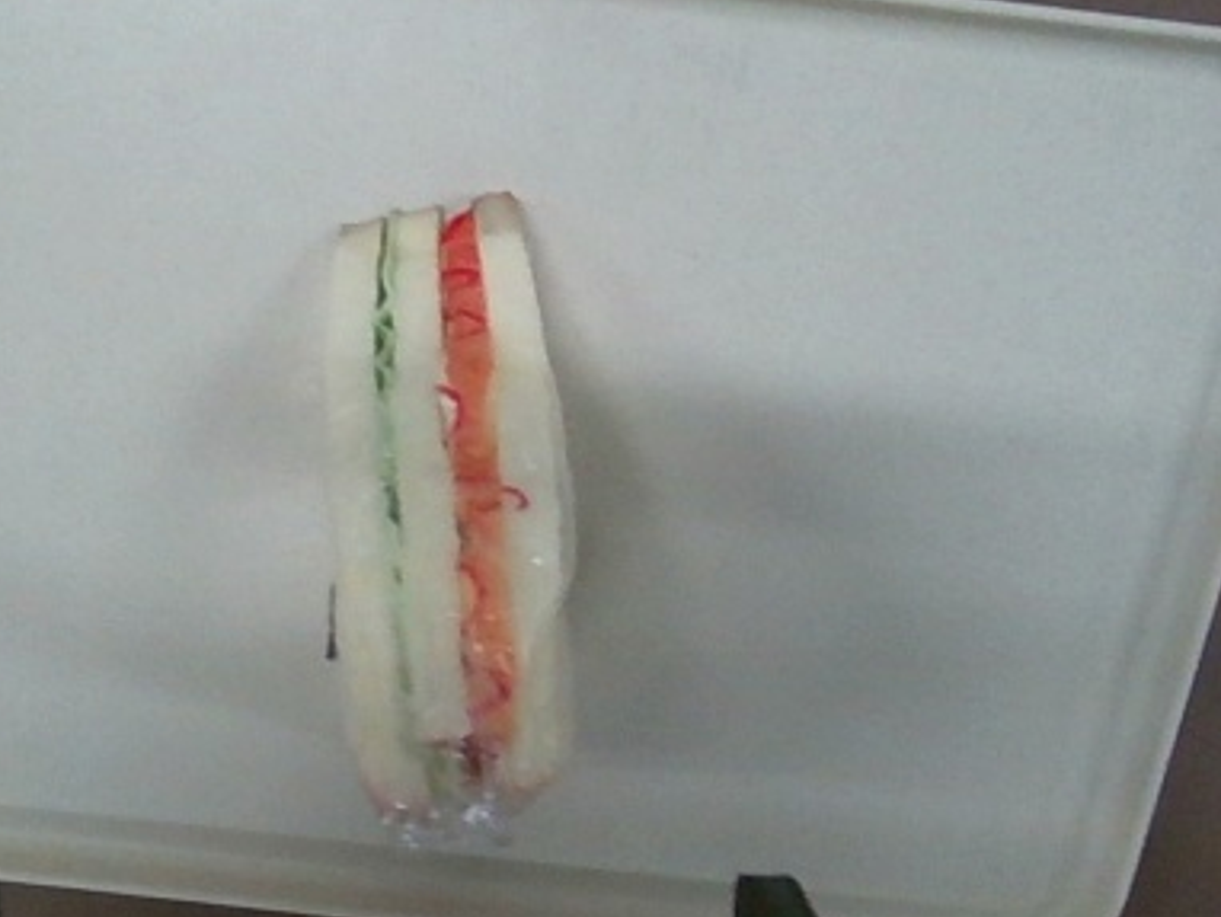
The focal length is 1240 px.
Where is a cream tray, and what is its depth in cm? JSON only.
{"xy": [941, 349], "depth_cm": 32.0}
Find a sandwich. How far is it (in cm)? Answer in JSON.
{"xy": [452, 519], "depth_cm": 26.7}
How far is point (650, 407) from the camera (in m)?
0.326
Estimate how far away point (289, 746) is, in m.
0.357
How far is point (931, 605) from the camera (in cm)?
34.0
